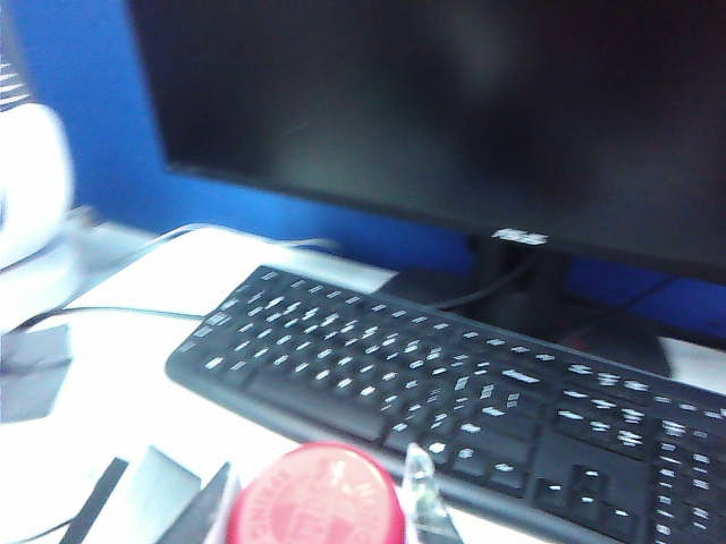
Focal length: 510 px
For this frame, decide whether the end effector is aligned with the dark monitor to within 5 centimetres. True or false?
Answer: false
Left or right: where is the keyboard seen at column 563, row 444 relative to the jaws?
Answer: right
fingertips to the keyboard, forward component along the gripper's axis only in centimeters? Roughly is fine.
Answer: 17 centimetres
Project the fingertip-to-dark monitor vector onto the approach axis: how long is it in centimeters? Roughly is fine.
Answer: 25 centimetres
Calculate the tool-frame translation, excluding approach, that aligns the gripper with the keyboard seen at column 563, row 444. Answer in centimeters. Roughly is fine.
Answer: right: 13 centimetres, then down: 20 centimetres
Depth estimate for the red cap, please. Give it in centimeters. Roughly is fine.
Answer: 9 centimetres
